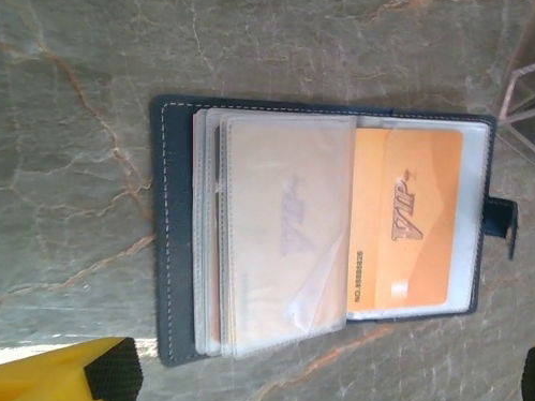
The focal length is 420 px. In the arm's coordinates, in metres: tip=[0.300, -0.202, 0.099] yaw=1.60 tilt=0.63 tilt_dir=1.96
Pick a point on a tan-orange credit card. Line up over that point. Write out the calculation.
Tan-orange credit card: at (406, 228)
Going straight down, the gripper lands at: (216, 257)
Gap right in the picture ~ 0.088 m
Gap up in the picture ~ -0.004 m
Picture right, in the arm's axes = (cos(yaw), sin(yaw)) = (cos(1.60), sin(1.60)) = (-0.029, 1.000)
Picture up, in the arm's axes = (-sin(yaw), cos(yaw)) = (-1.000, -0.029)
Move = gap right * picture right + gap up * picture up = 0.088 * (-0.029, 1.000) + (-0.004) * (-1.000, -0.029) = (0.001, 0.088) m
New position = tip + move = (0.300, -0.202) + (0.001, 0.088) = (0.301, -0.114) m
Length of the move = sqrt(0.001**2 + 0.088**2) = 0.088 m
Lined up before moving (within 0.02 m)? 0.088 >= 0.02, so no
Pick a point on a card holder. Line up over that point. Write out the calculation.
Card holder: at (181, 244)
Going straight down, the gripper lands at: (216, 257)
Gap right in the picture ~ -0.011 m
Gap up in the picture ~ 0.005 m
Picture right, in the arm's axes = (cos(yaw), sin(yaw)) = (cos(1.60), sin(1.60)) = (-0.029, 1.000)
Picture up, in the arm's axes = (-sin(yaw), cos(yaw)) = (-1.000, -0.029)
Move = gap right * picture right + gap up * picture up = -0.011 * (-0.029, 1.000) + 0.005 * (-1.000, -0.029) = (-0.005, -0.011) m
New position = tip + move = (0.300, -0.202) + (-0.005, -0.011) = (0.295, -0.213) m
Length of the move = sqrt((-0.005)**2 + (-0.011)**2) = 0.012 m
Lined up before moving (within 0.02 m)? 0.012 < 0.02, so yes
